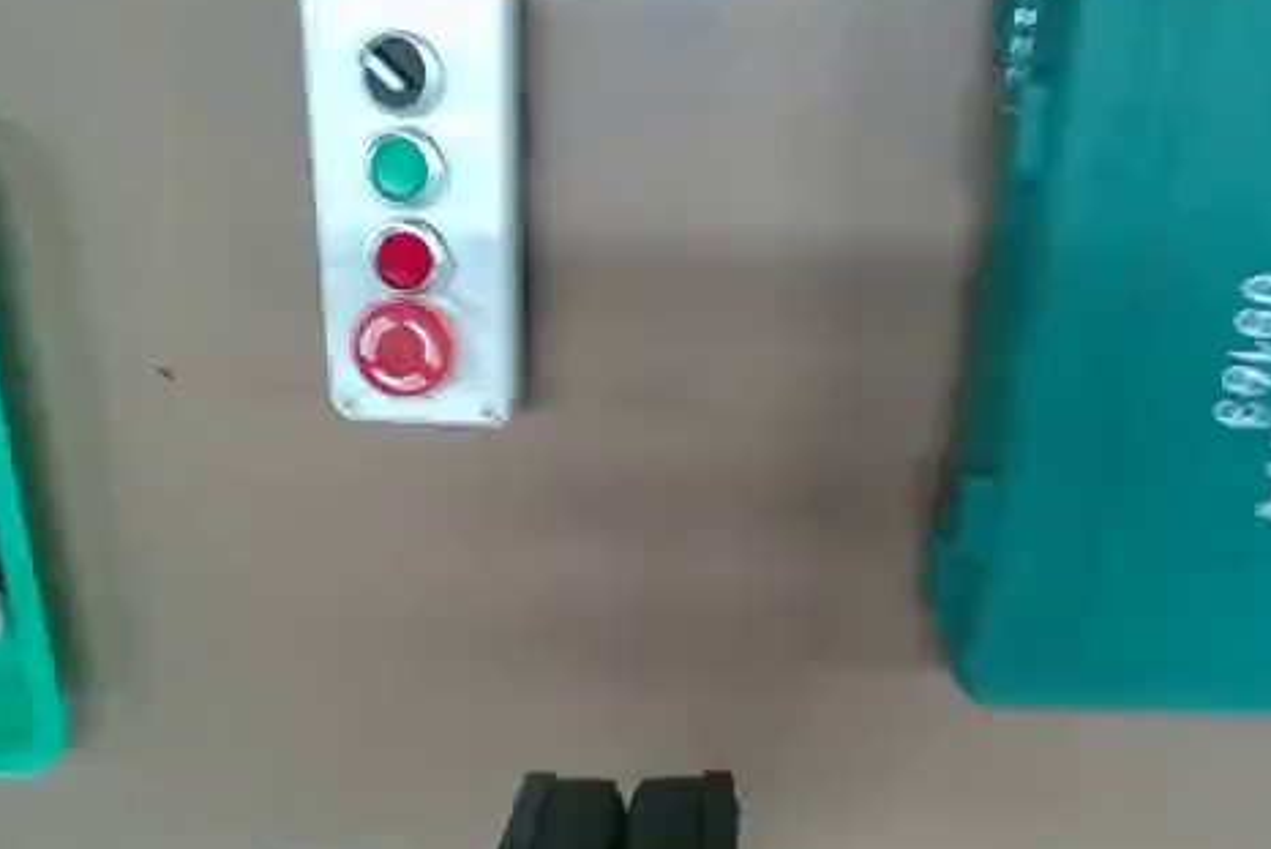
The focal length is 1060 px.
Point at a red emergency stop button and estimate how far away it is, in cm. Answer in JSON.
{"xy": [399, 348], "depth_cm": 40.8}
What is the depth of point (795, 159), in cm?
45.6
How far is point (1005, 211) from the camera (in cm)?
43.0
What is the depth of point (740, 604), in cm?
53.9
